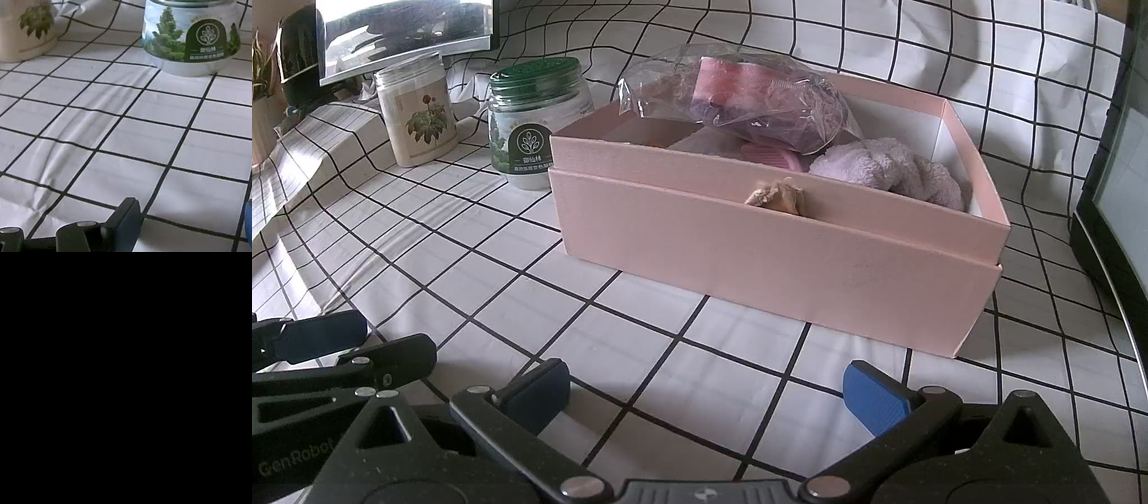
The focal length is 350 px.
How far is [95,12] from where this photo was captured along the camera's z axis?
395 millimetres

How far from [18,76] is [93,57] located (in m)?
0.073

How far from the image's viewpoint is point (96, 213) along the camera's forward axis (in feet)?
0.576

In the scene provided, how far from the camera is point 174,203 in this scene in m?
0.176

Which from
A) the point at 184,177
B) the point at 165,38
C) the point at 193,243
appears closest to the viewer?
the point at 193,243

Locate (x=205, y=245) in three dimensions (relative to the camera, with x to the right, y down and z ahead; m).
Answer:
(0.035, 0.055, 0.153)

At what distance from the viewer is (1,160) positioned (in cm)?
21.8

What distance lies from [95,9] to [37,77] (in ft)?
0.434

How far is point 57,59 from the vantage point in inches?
13.22

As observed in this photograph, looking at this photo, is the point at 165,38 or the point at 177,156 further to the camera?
the point at 165,38

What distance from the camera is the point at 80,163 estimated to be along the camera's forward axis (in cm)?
20.8

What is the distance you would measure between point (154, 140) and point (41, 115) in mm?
90

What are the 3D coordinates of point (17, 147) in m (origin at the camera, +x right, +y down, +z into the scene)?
(-0.073, 0.014, 0.228)

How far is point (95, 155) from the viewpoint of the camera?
0.213 meters

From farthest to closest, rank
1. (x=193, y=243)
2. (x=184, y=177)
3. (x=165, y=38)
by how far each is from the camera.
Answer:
(x=165, y=38) → (x=184, y=177) → (x=193, y=243)

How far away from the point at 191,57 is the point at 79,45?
0.471ft

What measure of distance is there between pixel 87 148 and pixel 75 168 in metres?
0.019

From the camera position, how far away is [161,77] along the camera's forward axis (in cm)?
28.7

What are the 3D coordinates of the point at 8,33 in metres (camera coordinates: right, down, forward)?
(-0.117, -0.088, 0.325)

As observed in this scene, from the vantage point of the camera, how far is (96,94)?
27.4cm

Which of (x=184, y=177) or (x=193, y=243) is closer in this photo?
(x=193, y=243)

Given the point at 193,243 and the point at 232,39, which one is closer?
the point at 193,243

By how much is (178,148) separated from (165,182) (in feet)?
0.098
